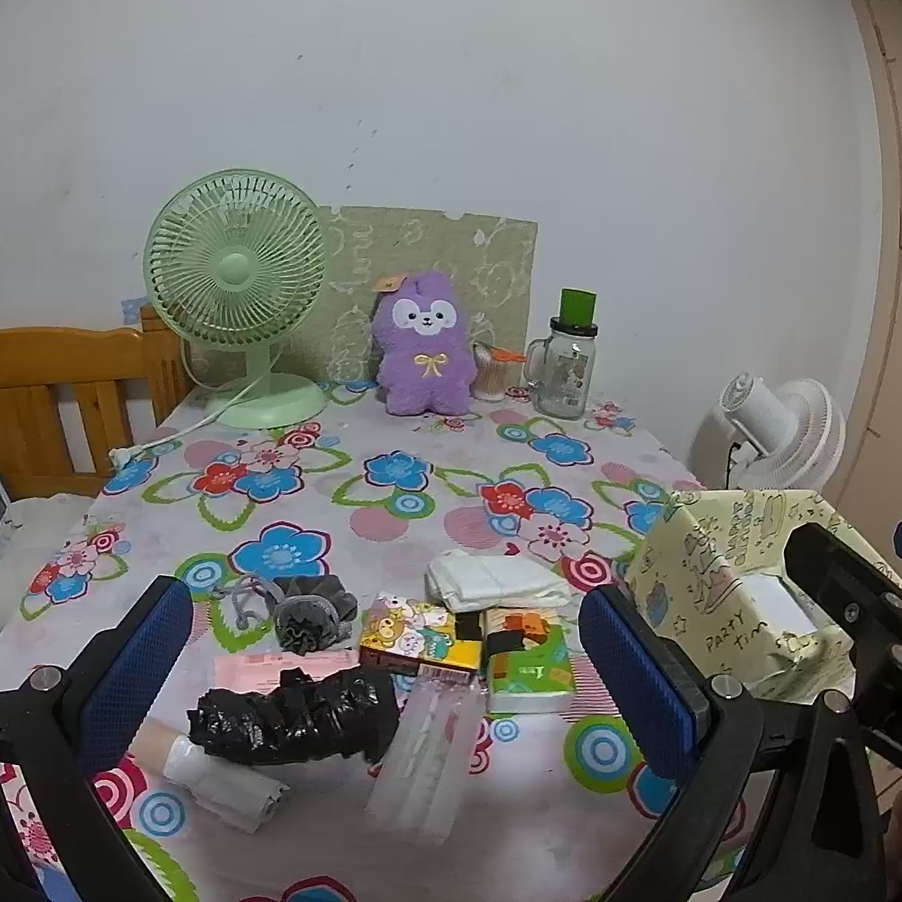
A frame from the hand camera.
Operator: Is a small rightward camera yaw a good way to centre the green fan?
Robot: no
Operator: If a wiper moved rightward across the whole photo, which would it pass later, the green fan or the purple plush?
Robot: the purple plush
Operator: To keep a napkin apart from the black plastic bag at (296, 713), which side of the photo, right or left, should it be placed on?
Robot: right
